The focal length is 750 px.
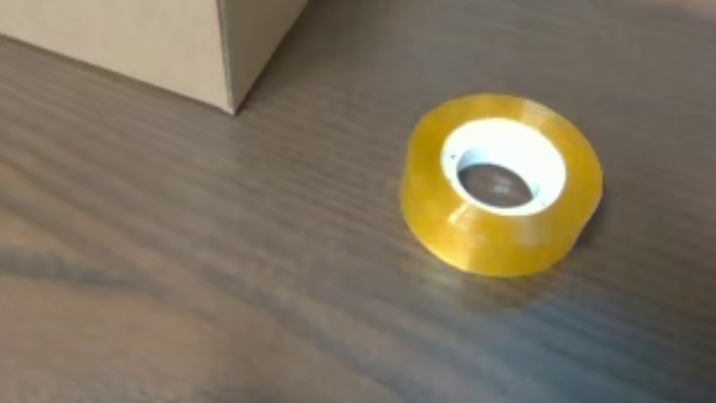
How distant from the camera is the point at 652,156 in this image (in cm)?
25.9

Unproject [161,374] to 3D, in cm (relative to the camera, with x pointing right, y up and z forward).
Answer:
(-5.6, -4.9, 20.6)

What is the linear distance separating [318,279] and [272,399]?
0.039 meters

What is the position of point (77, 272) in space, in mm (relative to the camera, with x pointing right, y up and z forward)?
(-86, -22, 221)

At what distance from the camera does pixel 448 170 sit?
232mm

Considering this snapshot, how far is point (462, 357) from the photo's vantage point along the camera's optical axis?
216mm

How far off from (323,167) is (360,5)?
0.259ft

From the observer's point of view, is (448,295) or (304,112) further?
(304,112)

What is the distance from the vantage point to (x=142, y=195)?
0.782ft

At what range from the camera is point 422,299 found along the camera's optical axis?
0.225 metres

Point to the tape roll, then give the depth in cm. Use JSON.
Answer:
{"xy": [501, 184], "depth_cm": 24.9}

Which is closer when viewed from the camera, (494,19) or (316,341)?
(316,341)

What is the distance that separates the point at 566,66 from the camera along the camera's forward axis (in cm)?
28.0

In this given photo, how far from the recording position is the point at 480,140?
0.241 m

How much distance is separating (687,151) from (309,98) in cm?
12.2

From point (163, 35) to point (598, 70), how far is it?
151 mm

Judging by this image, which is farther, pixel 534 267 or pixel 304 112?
pixel 304 112

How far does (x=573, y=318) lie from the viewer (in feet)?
0.738
